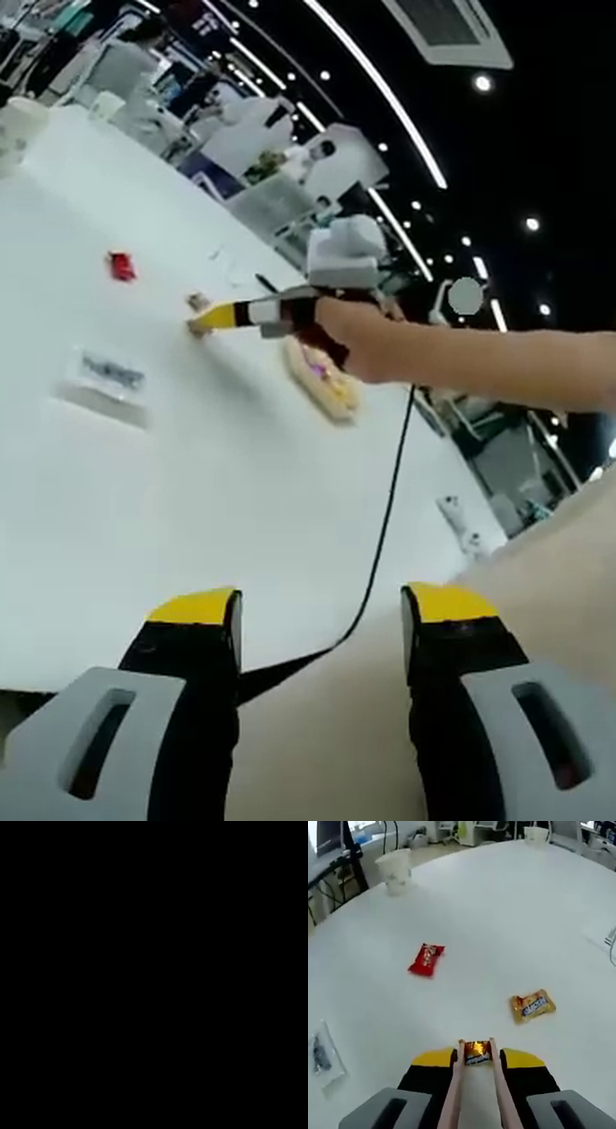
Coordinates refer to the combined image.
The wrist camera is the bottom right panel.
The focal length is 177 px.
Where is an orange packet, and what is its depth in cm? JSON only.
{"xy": [532, 1006], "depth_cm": 16.1}
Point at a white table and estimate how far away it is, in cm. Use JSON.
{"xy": [543, 911], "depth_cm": 26.9}
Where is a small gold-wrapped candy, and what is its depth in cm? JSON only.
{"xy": [477, 1052], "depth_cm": 12.6}
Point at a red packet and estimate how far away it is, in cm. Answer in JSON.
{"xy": [426, 959], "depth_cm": 19.3}
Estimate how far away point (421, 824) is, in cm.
332.4
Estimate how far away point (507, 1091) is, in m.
0.059
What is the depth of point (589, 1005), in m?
0.165
